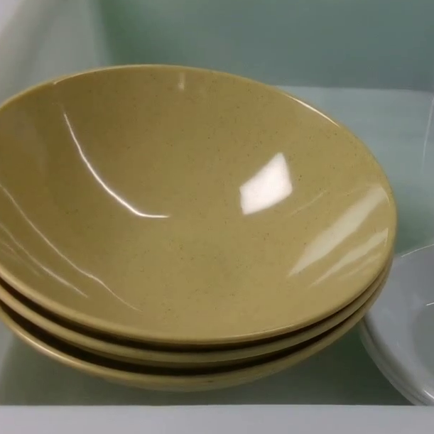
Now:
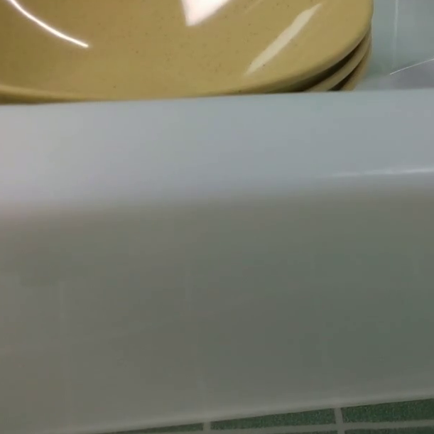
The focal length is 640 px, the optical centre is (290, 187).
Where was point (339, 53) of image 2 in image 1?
[361, 289]
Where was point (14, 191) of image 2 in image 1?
out of view
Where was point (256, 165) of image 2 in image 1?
out of view
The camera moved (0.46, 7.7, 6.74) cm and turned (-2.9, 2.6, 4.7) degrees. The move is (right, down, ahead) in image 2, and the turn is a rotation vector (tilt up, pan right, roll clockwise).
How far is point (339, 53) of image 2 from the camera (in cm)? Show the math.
Same point in image 1: (361, 289)
Lens distortion: small
Without the rotation = (361, 289) rotated by (2.9, -2.6, -4.7) degrees = (338, 251)
Disparity in y = 251 - 53 = 198 px
Pixels from centre = 251 - 187 = 64 px
Depth = (focal length * move down - pixels from centre * move ahead) / disparity = (640 * 7.7 - 64 * 6.74) / 198 = (4928 - 431.36) / 198 = 4496.64 / 198 = 22.7 cm
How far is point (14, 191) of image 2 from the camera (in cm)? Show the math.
Same point in image 1: out of view, so can't triangulate
Estimated depth: about 11.3 cm
